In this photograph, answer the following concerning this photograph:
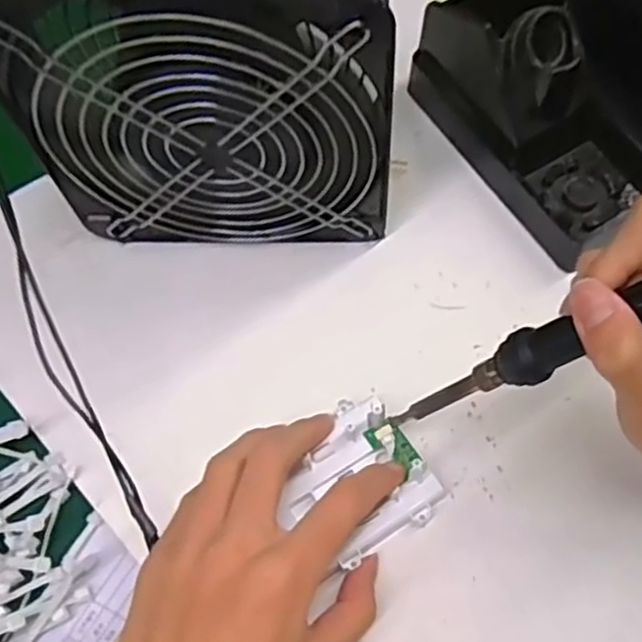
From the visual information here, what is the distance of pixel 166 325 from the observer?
386mm

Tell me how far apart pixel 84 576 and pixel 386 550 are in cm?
13.3

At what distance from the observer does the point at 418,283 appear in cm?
38.0

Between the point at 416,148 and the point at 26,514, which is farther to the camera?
the point at 416,148

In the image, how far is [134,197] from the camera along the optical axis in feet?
1.179

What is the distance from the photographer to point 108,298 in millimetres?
388

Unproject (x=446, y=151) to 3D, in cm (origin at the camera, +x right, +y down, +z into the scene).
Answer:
(7.5, -9.2, 41.7)

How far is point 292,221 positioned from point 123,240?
9.0 cm

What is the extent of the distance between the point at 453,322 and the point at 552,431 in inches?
3.03

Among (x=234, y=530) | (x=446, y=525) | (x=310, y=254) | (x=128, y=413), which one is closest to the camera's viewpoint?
(x=234, y=530)

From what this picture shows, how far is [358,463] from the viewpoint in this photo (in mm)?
326

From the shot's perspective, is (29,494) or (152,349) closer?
(29,494)

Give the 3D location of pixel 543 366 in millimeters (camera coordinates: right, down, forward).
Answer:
(88, 19, 266)

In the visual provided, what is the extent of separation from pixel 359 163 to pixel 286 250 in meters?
0.084

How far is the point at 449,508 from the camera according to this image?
321 millimetres

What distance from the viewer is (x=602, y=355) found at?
0.232 m

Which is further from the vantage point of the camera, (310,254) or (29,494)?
(310,254)

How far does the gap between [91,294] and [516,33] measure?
0.805 ft

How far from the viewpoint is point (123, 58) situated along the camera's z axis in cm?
29.1

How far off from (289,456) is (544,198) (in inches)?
8.26

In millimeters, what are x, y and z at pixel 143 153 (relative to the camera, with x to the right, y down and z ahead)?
(-71, -66, 331)

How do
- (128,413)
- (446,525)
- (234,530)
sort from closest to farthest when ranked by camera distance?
1. (234,530)
2. (446,525)
3. (128,413)

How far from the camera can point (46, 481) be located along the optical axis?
1.104ft
